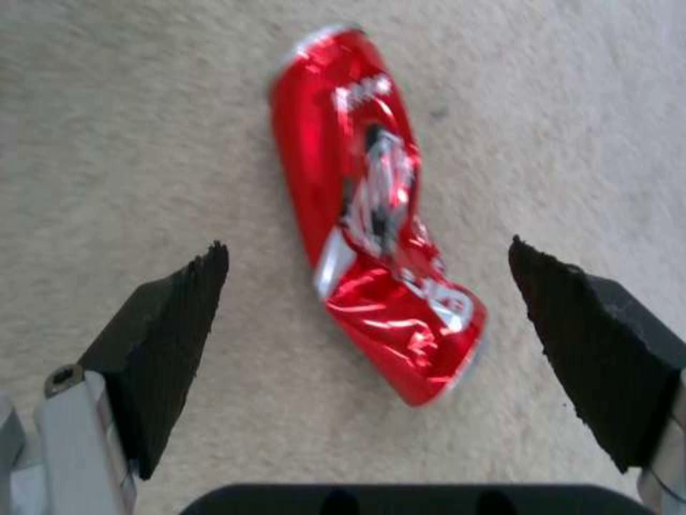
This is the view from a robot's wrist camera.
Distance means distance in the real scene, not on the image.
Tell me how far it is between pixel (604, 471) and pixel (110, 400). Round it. about 32 cm
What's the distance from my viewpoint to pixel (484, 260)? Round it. about 24 cm
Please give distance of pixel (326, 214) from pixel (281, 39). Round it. about 9 cm
